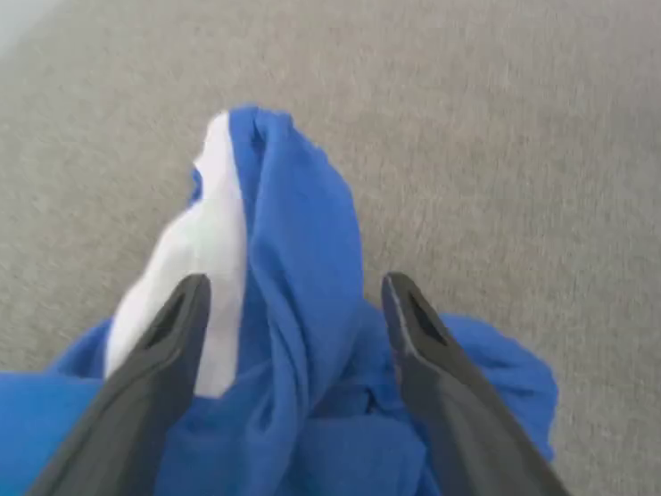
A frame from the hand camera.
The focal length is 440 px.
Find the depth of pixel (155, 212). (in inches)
7.1 in
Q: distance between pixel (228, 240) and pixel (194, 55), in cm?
15.9 cm
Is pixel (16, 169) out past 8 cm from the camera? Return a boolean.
true
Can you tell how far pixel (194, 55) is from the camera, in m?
0.229 m
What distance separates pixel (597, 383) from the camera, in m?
0.163 m
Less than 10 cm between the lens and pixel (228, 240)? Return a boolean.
false
